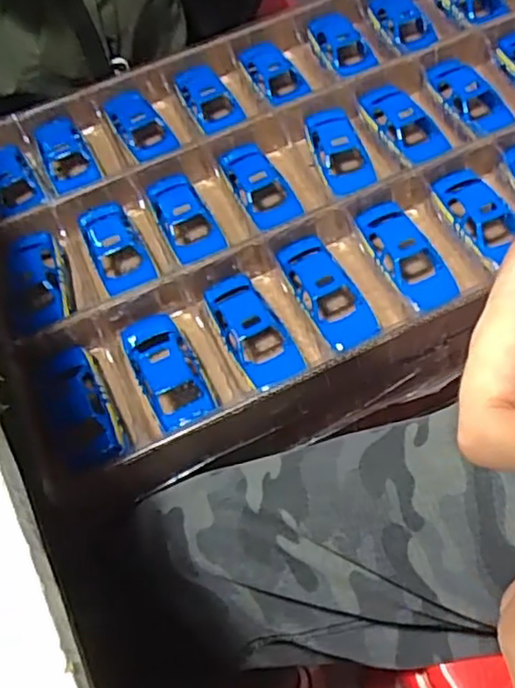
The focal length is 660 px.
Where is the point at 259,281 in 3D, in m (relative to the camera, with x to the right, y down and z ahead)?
(0.005, -0.057, 0.637)

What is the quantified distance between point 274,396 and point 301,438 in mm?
88

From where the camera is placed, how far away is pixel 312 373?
0.522m

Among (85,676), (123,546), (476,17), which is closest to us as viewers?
(85,676)

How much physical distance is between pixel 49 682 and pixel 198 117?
2.054ft

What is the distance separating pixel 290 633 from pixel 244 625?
37 millimetres

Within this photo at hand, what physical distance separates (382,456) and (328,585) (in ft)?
0.329

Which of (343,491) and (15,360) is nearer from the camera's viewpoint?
(343,491)

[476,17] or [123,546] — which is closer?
[123,546]

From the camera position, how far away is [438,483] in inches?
17.33

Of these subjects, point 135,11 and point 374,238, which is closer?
point 374,238

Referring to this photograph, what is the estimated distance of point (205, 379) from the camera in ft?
1.864

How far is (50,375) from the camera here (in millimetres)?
575

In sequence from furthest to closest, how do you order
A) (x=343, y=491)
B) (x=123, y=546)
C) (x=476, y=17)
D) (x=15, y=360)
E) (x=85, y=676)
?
(x=476, y=17) → (x=15, y=360) → (x=123, y=546) → (x=343, y=491) → (x=85, y=676)

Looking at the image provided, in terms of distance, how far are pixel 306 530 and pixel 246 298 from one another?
0.699 feet

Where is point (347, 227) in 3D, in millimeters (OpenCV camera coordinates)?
(90, -112, 644)

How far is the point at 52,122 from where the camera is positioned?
0.765 m

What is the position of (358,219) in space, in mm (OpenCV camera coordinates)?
(97, -115, 617)

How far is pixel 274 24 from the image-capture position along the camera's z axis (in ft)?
2.574

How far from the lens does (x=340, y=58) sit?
77.2cm

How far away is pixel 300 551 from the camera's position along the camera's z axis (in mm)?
464

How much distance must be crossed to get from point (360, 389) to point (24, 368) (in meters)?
0.277

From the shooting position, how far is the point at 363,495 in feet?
1.503
